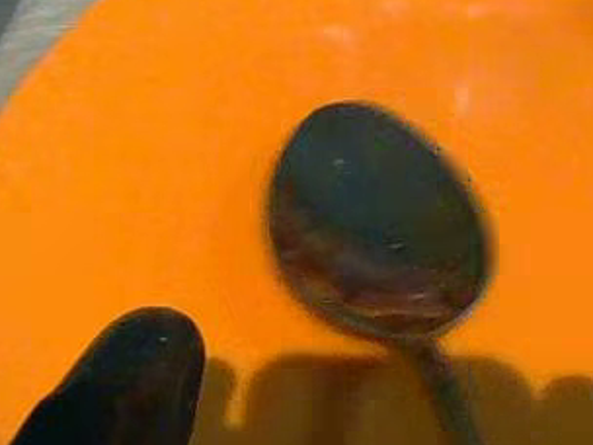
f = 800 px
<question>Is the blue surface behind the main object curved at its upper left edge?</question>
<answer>The surface does curve at the upper left, but it is orange, not blue.</answer>
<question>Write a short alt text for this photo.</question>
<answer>A dark, shiny spoon rests on a bright orange surface, with a dark gripper finger at the lower left.</answer>
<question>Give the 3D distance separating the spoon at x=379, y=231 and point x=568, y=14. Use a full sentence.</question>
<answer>As the crow flies, the spoon at x=379, y=231 to point x=568, y=14 is 8.0 cm.</answer>
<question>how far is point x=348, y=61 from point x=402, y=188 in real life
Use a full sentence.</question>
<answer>Point x=402, y=188 and point x=348, y=61 sit about 4.6 cm from each other.</answer>
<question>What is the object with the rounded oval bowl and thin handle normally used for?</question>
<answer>Eating, stirring or serving food</answer>
